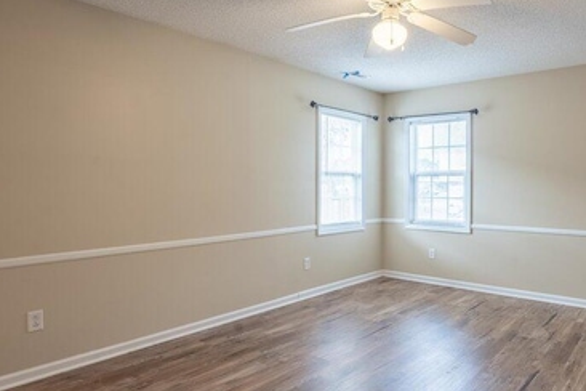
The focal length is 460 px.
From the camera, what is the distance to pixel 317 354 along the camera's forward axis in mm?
3368

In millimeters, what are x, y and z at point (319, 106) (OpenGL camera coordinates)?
(321, 985, -5036)

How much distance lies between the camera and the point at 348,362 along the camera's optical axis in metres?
3.19

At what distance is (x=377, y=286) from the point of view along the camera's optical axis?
5.45m

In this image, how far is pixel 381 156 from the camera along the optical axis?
19.5ft

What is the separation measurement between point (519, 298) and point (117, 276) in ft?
12.8

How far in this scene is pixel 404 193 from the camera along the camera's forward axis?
576cm

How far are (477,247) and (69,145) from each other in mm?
4139

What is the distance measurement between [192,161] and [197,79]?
2.28ft

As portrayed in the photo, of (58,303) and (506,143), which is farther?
(506,143)

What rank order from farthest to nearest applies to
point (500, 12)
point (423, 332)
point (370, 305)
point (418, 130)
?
point (418, 130), point (370, 305), point (423, 332), point (500, 12)

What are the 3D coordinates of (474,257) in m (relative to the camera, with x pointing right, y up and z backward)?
(2.14, -0.72, -5.08)

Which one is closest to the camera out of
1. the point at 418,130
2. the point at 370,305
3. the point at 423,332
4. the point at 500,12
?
the point at 500,12

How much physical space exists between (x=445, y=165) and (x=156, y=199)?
11.0 ft

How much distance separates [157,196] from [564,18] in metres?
3.37

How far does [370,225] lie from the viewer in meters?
5.81

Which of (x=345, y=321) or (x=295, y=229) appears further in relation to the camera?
(x=295, y=229)

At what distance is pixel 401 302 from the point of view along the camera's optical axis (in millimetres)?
4692

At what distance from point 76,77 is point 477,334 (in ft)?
11.8

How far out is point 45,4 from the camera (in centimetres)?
321

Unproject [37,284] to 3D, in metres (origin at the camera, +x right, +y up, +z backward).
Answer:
(-1.60, -0.57, -3.23)

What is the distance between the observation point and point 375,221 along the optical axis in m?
5.88

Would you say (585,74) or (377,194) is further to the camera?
(377,194)
